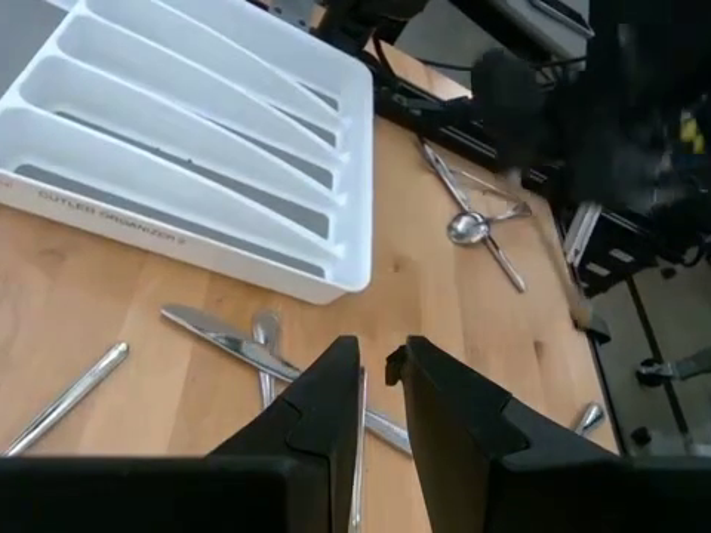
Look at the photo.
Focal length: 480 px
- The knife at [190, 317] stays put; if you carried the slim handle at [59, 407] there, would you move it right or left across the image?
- Right
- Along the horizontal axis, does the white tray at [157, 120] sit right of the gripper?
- No
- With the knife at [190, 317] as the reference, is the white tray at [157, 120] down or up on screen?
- Up
